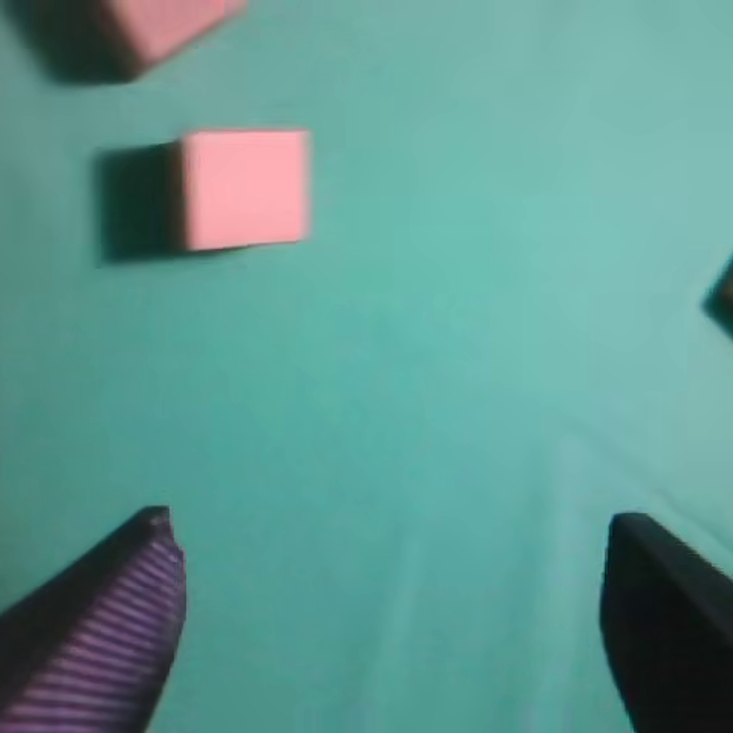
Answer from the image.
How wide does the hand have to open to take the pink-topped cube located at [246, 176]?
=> About 3.4 centimetres.
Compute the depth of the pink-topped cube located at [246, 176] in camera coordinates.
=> About 20.4 centimetres.
